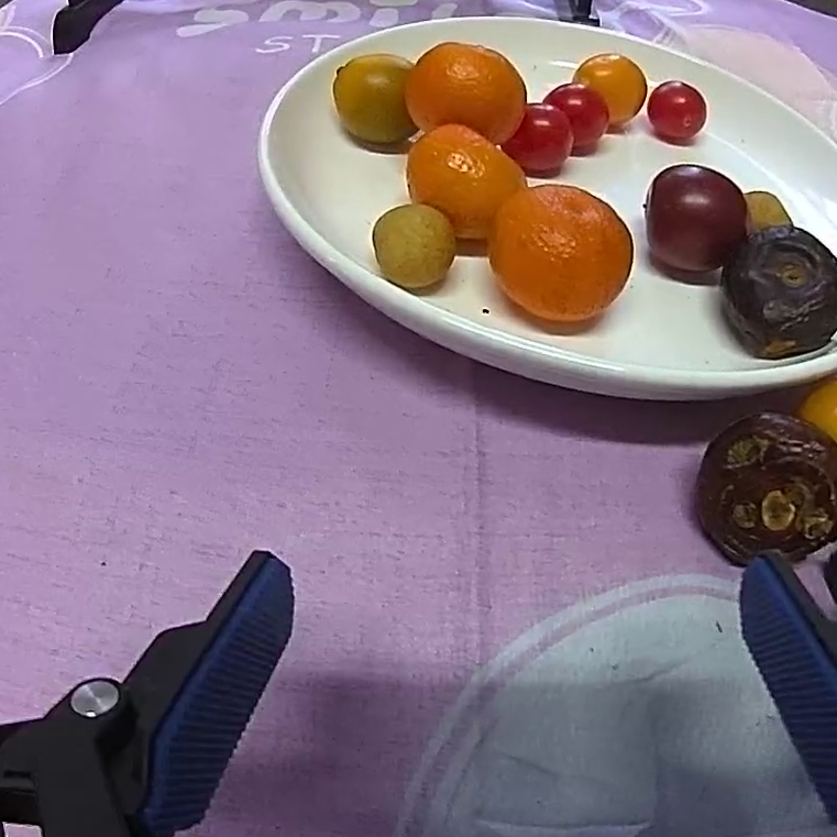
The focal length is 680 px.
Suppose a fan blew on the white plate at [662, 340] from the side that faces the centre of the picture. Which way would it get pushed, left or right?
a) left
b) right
b
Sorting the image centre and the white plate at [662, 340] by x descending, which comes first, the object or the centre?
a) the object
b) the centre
a
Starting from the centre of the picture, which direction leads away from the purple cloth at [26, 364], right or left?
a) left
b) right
b
